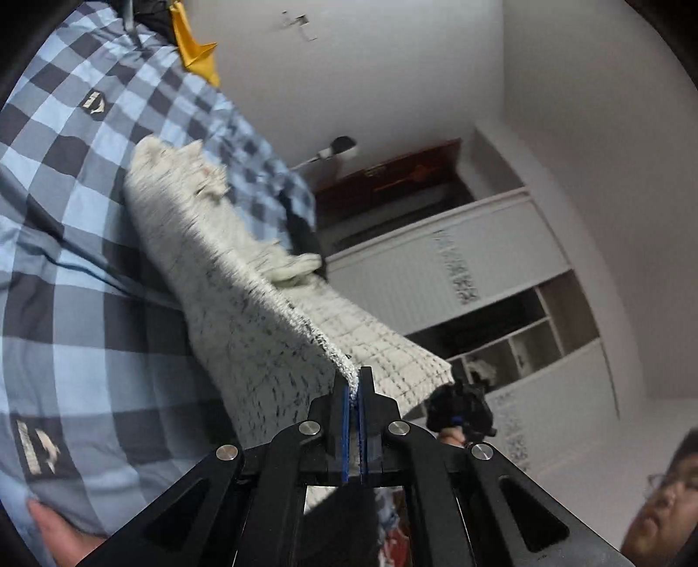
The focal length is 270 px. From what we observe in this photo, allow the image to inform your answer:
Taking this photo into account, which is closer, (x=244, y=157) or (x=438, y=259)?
(x=244, y=157)

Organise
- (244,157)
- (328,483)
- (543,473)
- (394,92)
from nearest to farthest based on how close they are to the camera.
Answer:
(328,483), (244,157), (543,473), (394,92)

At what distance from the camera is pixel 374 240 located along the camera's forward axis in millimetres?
2499

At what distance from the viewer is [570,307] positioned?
6.327ft

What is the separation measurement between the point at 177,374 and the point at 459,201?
371.1 cm

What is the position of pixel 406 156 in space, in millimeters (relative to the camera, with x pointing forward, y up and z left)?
(2647, 1615, -588)

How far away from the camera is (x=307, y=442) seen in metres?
0.071

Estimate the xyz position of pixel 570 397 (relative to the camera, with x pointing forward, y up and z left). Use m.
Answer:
(1.621, -0.827, -1.844)

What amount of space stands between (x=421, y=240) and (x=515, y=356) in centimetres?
142.0

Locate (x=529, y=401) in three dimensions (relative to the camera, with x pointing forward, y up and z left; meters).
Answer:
(1.756, -0.824, -1.443)

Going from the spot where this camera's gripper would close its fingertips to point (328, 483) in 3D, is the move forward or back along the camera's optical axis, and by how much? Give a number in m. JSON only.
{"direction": "back", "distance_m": 0.066}

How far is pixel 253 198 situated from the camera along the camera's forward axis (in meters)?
0.822

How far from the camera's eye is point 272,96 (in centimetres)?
156.5

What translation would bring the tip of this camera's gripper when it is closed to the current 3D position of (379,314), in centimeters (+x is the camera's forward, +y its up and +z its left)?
(215.0, -7.8, -21.5)

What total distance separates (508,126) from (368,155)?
1995 millimetres

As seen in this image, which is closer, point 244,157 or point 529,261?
point 244,157

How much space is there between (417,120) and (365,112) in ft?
2.095

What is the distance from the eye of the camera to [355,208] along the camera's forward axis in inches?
129.04

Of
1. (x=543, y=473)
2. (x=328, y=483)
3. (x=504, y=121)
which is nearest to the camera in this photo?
(x=328, y=483)

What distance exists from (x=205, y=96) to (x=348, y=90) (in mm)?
1670

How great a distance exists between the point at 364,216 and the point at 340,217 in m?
0.329

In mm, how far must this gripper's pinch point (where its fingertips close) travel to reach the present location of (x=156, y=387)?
336

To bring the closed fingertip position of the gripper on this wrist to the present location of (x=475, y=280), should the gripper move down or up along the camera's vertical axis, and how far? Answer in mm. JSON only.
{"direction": "up", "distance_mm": 215}

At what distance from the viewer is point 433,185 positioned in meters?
3.244

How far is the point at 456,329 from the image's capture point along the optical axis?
237.6cm

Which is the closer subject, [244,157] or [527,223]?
[244,157]

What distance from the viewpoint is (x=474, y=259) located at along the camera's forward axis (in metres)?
2.208
